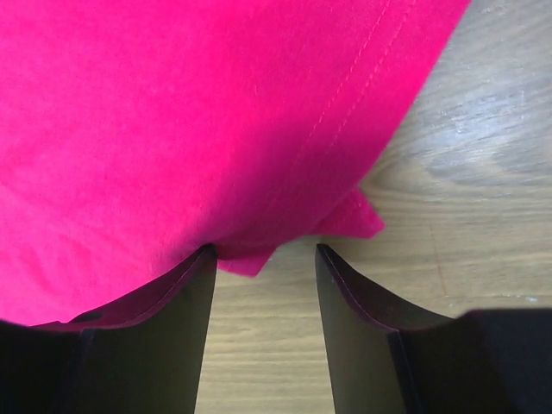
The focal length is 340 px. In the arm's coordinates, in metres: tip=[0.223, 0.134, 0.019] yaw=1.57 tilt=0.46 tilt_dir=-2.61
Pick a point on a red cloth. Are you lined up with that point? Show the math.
Red cloth: at (169, 127)
Going straight down, the gripper lands at: (266, 249)
Error right in the picture ≈ -0.035 m
Error up in the picture ≈ 0.055 m
Picture right, in the arm's axes = (cos(yaw), sin(yaw)) = (cos(1.57), sin(1.57)) = (0.001, 1.000)
Picture up, in the arm's axes = (-sin(yaw), cos(yaw)) = (-1.000, 0.001)
Move = error right * picture right + error up * picture up = -0.035 * (0.001, 1.000) + 0.055 * (-1.000, 0.001) = (-0.055, -0.035) m
Target = tip + move = (0.223, 0.134) + (-0.055, -0.035) = (0.168, 0.099) m
Length of the move = sqrt((-0.055)^2 + (-0.035)^2) = 0.065 m
Lined up (within 0.02 m)? 0.065 >= 0.02, so no
